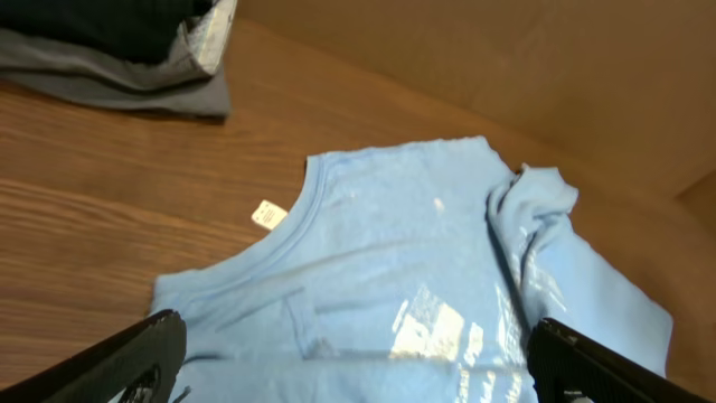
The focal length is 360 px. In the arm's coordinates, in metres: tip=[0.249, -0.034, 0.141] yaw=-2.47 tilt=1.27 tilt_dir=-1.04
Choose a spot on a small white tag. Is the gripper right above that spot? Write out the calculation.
Small white tag: at (270, 214)
Going straight down, the gripper lands: below the picture
Error right in the picture ~ -0.010 m
Error up in the picture ~ 0.166 m
Picture right, in the arm's axes = (cos(yaw), sin(yaw)) = (cos(-2.47), sin(-2.47)) = (-0.783, -0.622)
Picture up, in the arm's axes = (-sin(yaw), cos(yaw)) = (0.622, -0.783)
Move = error right * picture right + error up * picture up = -0.010 * (-0.783, -0.622) + 0.166 * (0.622, -0.783) = (0.111, -0.124) m
New position = tip + move = (0.249, -0.034) + (0.111, -0.124) = (0.360, -0.158) m
Length of the move = sqrt(0.111**2 + (-0.124)**2) = 0.166 m
Lined up (within 0.02 m)? 0.166 >= 0.02, so no
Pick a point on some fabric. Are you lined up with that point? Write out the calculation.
Fabric: at (378, 306)
Going straight down, the gripper lands: below the picture
Error right in the picture ~ 0.092 m
Error up in the picture ~ 0.106 m
Picture right, in the arm's axes = (cos(yaw), sin(yaw)) = (cos(-2.47), sin(-2.47)) = (-0.783, -0.622)
Picture up, in the arm's axes = (-sin(yaw), cos(yaw)) = (0.622, -0.783)
Move = error right * picture right + error up * picture up = 0.092 * (-0.783, -0.622) + 0.106 * (0.622, -0.783) = (-0.006, -0.140) m
New position = tip + move = (0.249, -0.034) + (-0.006, -0.140) = (0.243, -0.174) m
Length of the move = sqrt((-0.006)**2 + (-0.140)**2) = 0.140 m
Lined up (within 0.02 m)? 0.140 >= 0.02, so no
